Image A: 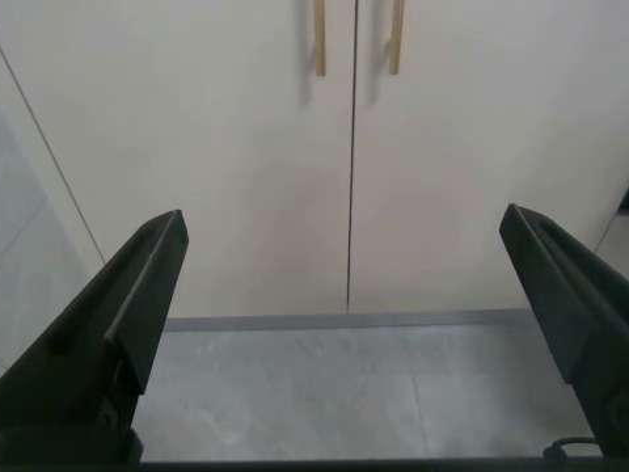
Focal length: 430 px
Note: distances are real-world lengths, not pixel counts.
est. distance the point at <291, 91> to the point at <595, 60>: 35.2 cm
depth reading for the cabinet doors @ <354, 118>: 52.5 cm
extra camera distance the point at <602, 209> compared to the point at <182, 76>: 15.8 cm
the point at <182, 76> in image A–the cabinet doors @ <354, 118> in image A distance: 20.6 cm
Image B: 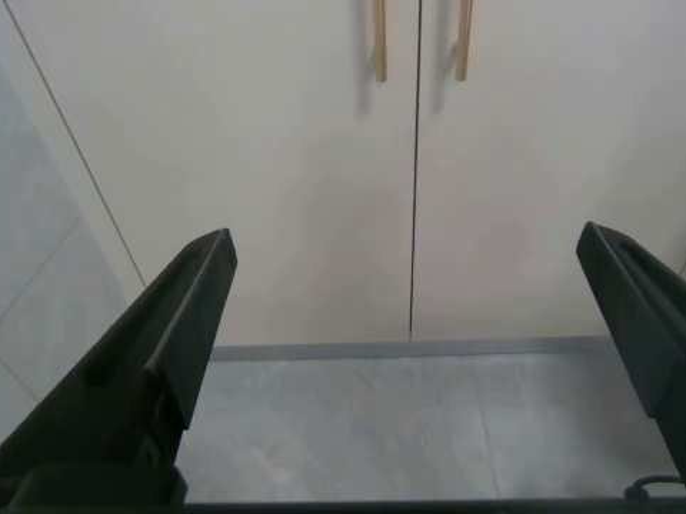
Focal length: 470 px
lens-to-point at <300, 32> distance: 45.2 cm
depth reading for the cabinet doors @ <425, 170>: 55.5 cm
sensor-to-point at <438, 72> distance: 47.3 cm
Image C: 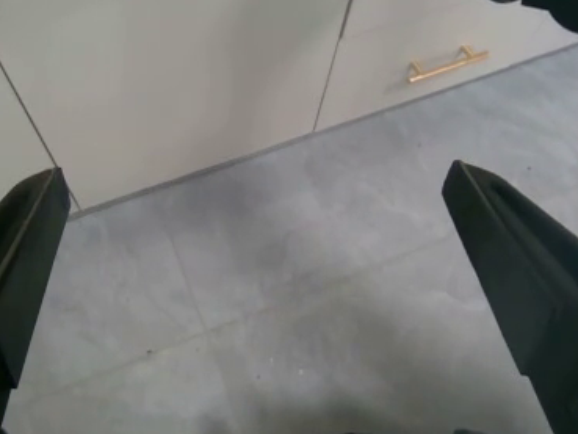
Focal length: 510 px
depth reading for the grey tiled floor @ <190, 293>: 83.3 cm
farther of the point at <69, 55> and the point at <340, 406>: The point at <340, 406>
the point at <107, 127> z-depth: 62.1 cm
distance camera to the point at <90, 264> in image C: 83.1 cm
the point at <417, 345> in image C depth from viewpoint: 84.0 cm
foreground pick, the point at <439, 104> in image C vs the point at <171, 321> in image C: The point at <171, 321> in image C
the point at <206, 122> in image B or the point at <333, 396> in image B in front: The point at <206, 122> in image B
